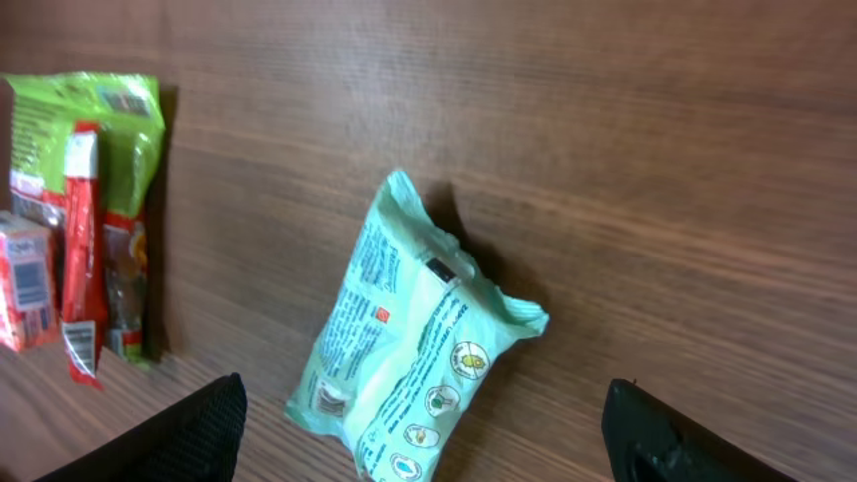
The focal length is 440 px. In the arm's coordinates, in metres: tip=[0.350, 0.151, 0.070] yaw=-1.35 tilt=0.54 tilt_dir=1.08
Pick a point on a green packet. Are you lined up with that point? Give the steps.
Green packet: pixel (423, 326)
Where the gripper would land: (482, 343)
Gap right in the picture ≈ -0.021 m
Gap up in the picture ≈ 0.002 m
Picture right, in the arm's axes = (cos(yaw), sin(yaw)) = (cos(-1.35), sin(-1.35)) = (0.219, -0.976)
Picture up, in the arm's axes = (-sin(yaw), cos(yaw)) = (0.976, 0.219)
Move = gap right · picture right + gap up · picture up = -0.021 · (0.219, -0.976) + 0.002 · (0.976, 0.219) = (-0.003, 0.021) m
Goal = tip + move = (0.350, 0.151) + (-0.003, 0.021) = (0.347, 0.172) m
Distance to move = √((-0.003)² + 0.021²) = 0.021 m
Lined up (within 0.02 m)? 0.021 ≥ 0.02, so no
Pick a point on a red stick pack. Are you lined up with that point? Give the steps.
Red stick pack: pixel (85, 300)
Where the gripper would land: (482, 343)
Gap right in the picture ≈ -0.236 m
Gap up in the picture ≈ -0.014 m (measured parallel to the ground, though from here the point appears above the landing spot)
Picture right, in the arm's axes = (cos(yaw), sin(yaw)) = (cos(-1.35), sin(-1.35)) = (0.219, -0.976)
Picture up, in the arm's axes = (-sin(yaw), cos(yaw)) = (0.976, 0.219)
Move = gap right · picture right + gap up · picture up = -0.236 · (0.219, -0.976) + (-0.014) · (0.976, 0.219) = (-0.065, 0.227) m
Goal = tip + move = (0.350, 0.151) + (-0.065, 0.227) = (0.285, 0.378) m
Distance to move = √((-0.065)² + 0.227²) = 0.236 m
Lined up (within 0.02 m)? 0.236 ≥ 0.02, so no
